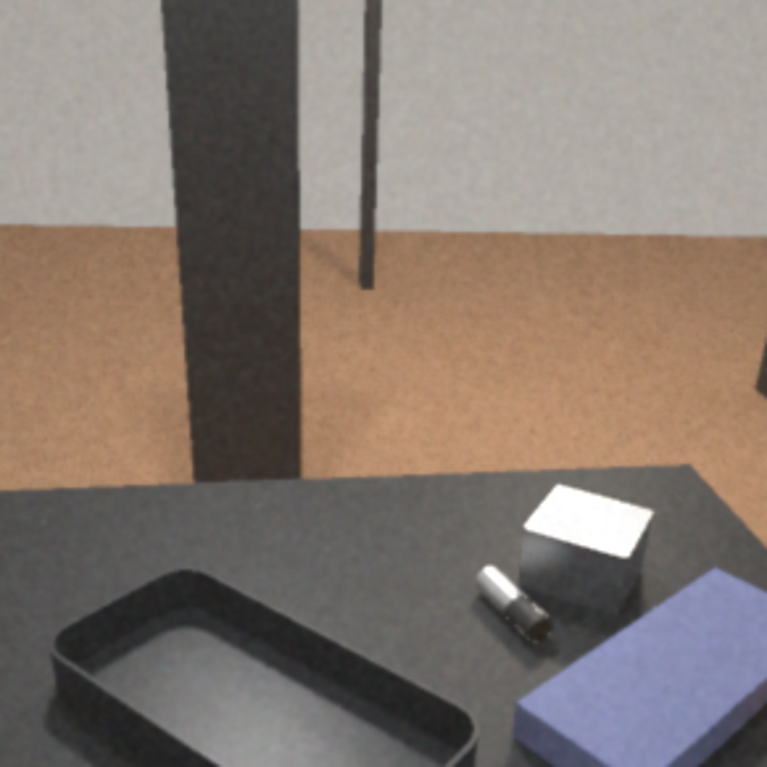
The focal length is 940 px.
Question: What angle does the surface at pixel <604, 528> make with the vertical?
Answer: 90°.

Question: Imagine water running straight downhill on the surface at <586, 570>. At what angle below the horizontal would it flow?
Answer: 90°.

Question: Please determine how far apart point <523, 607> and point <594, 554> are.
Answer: 7 cm.

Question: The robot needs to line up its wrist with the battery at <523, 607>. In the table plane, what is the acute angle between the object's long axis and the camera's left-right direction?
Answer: 64°.

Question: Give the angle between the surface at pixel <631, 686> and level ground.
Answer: 0°.

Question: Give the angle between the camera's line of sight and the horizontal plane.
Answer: 22°.

